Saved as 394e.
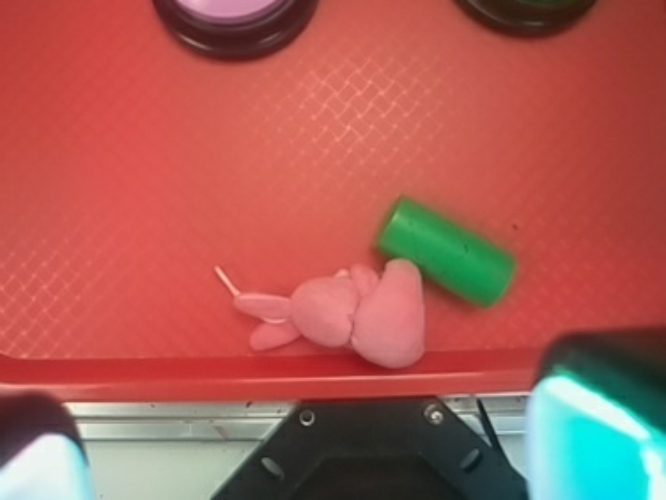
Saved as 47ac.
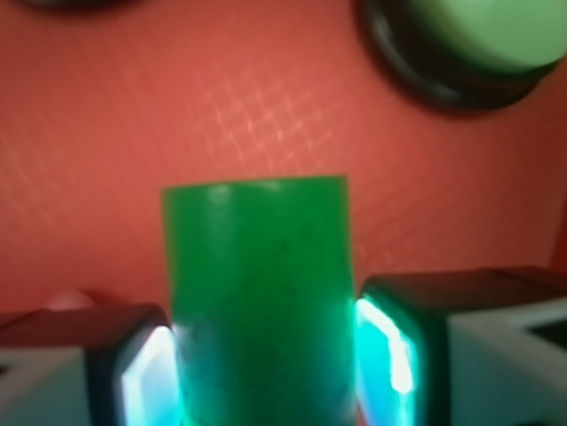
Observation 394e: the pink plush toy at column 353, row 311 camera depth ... 10.5 in
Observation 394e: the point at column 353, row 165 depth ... 11.5 in
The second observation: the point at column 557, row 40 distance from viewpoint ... 3.7 in
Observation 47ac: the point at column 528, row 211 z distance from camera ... 5.3 in
